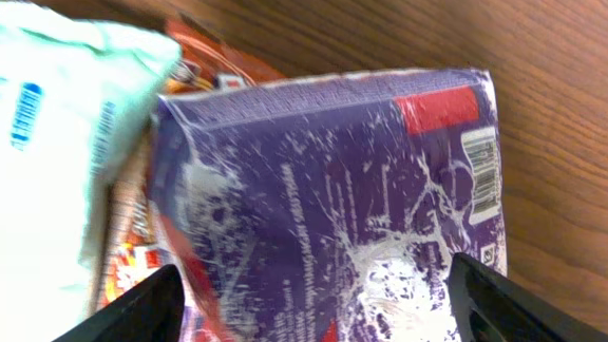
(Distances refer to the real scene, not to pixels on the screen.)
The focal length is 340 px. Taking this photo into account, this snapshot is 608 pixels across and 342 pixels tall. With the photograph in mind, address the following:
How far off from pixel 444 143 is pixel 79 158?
0.110 m

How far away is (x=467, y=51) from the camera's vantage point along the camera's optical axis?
0.181 m

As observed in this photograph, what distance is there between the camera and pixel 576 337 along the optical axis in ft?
0.180

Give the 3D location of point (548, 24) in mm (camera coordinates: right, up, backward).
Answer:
(145, 87, -198)

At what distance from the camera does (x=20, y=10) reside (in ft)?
0.299

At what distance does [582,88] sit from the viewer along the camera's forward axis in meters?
0.211

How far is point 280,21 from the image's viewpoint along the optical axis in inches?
5.82

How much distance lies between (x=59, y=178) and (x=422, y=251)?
0.358 ft

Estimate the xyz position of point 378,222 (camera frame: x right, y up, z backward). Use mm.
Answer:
(23, -16, -104)

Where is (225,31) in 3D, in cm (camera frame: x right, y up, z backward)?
(-3.3, 5.8, -14.1)

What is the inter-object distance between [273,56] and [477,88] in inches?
3.25

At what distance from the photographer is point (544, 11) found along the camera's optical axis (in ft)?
0.644

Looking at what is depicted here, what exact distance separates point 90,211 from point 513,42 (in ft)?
0.721

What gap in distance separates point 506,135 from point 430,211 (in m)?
0.117

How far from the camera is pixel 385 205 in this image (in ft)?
0.345

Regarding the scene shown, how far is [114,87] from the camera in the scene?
100 mm

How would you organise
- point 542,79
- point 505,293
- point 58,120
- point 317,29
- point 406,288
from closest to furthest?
1. point 505,293
2. point 58,120
3. point 406,288
4. point 317,29
5. point 542,79

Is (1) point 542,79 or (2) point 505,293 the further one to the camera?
(1) point 542,79

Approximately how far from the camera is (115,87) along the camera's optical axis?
10.1 cm

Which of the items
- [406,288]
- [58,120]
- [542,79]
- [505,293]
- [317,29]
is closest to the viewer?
[505,293]

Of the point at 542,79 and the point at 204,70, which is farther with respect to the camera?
the point at 542,79

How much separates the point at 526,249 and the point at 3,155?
0.814 ft

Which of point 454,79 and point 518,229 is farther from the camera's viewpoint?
point 518,229
